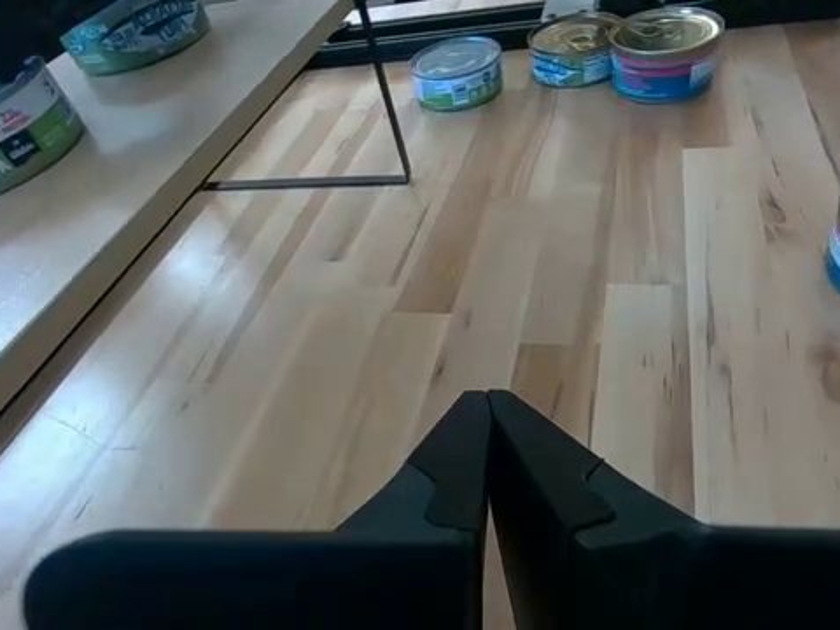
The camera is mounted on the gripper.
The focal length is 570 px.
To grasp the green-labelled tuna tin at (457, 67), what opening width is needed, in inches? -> 3.0 in
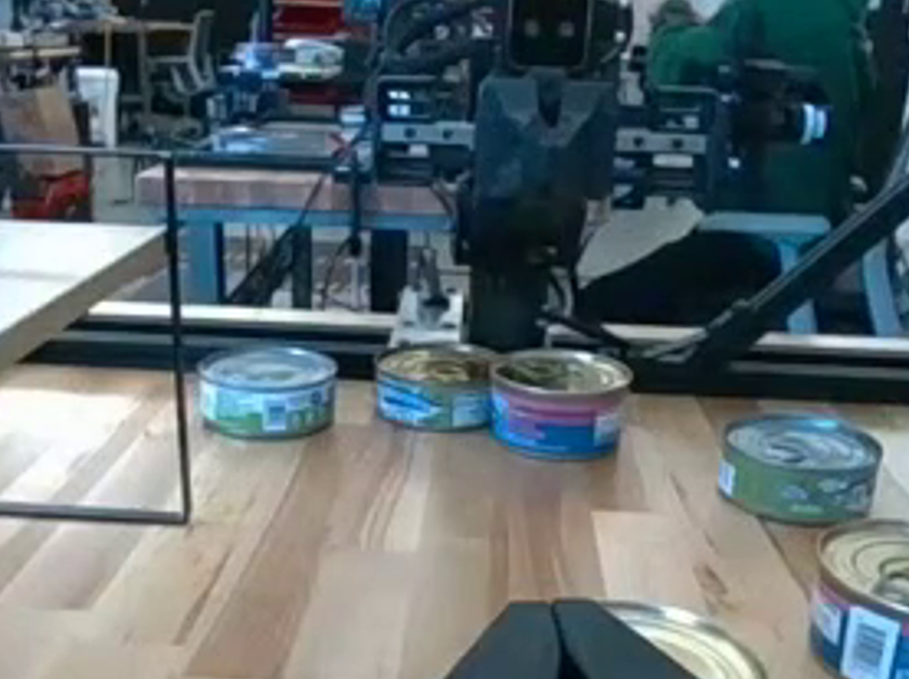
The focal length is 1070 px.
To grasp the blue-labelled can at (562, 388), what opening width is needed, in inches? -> 3.0 in
